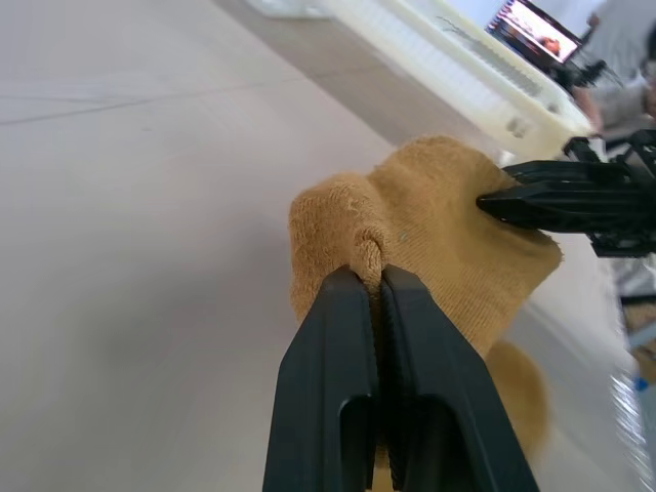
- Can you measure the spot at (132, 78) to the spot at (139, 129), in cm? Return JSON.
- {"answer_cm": 5.4}
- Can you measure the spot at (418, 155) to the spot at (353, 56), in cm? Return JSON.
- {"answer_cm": 38.4}
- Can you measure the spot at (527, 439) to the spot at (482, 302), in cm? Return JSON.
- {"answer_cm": 10.4}
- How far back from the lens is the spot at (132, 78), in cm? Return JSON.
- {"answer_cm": 25.7}
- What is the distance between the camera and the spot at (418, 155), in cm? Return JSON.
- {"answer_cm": 17.1}
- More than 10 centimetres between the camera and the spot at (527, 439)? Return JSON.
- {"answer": true}
